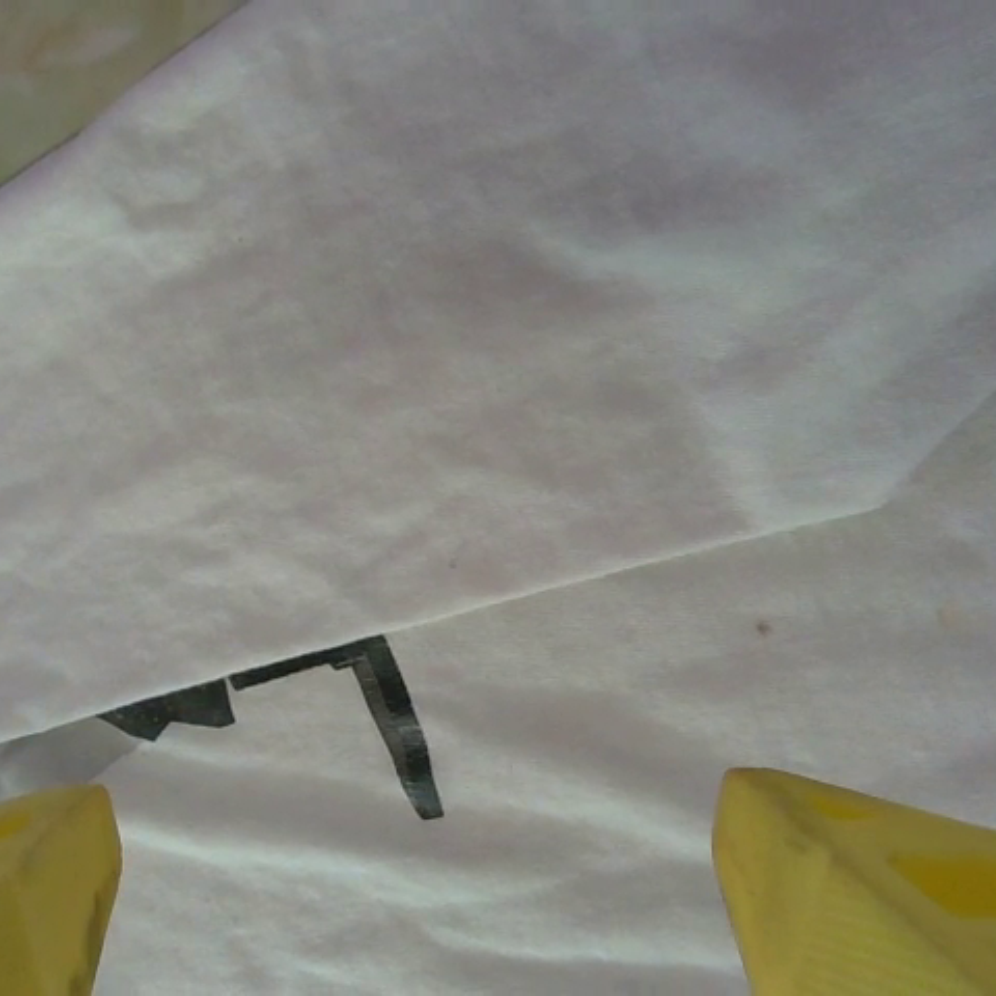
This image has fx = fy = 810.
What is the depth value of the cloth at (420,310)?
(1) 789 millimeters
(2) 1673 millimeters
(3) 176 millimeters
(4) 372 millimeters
3
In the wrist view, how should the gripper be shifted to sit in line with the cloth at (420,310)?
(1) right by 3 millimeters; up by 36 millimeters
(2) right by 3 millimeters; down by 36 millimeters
1
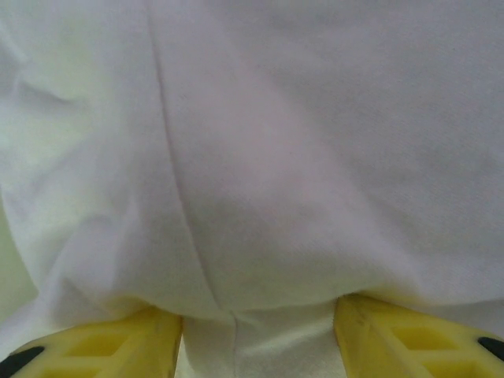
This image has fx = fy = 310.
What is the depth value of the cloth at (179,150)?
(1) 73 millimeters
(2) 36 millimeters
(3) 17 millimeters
1
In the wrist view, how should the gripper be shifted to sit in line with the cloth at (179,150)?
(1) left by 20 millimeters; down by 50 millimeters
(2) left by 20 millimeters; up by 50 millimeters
2
